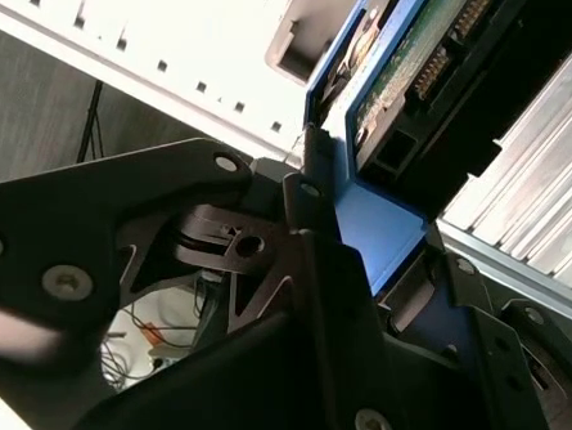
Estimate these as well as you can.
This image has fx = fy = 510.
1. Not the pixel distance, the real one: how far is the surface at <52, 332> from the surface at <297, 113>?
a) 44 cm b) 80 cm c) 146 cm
a
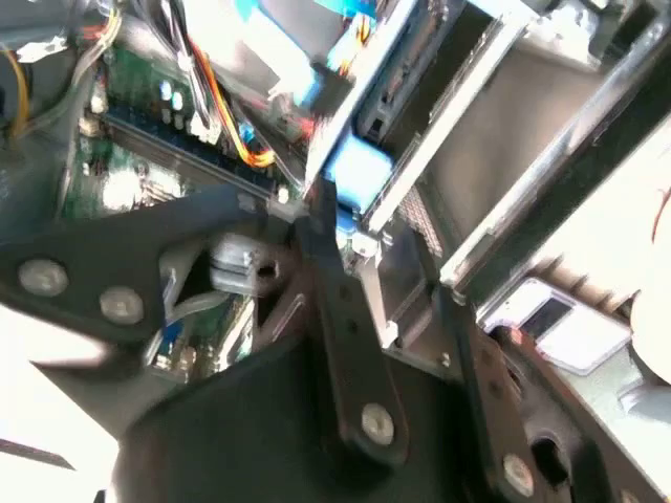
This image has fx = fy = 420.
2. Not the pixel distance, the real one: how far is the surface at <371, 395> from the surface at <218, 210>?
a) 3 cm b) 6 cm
b
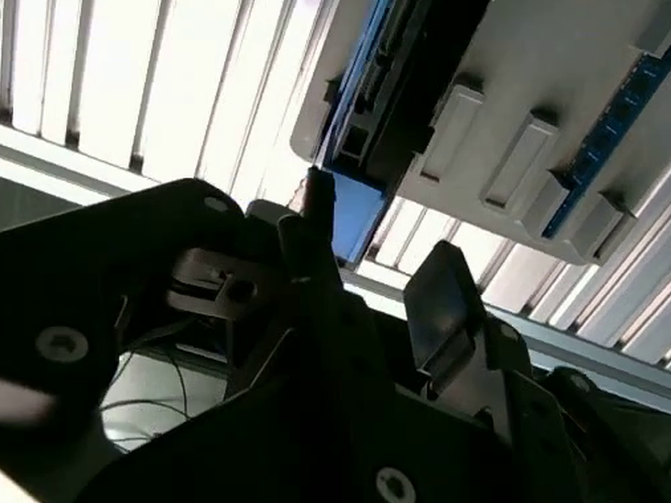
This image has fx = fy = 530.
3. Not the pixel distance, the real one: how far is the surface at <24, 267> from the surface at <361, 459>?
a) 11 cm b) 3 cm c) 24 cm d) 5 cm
d
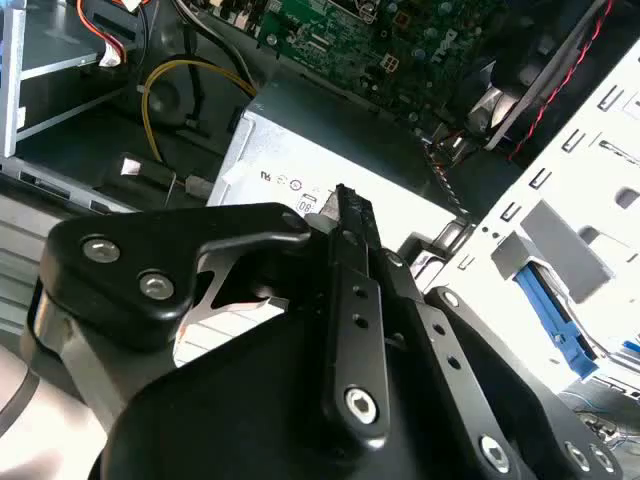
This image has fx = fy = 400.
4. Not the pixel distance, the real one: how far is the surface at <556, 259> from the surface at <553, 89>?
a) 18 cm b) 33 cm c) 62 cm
a
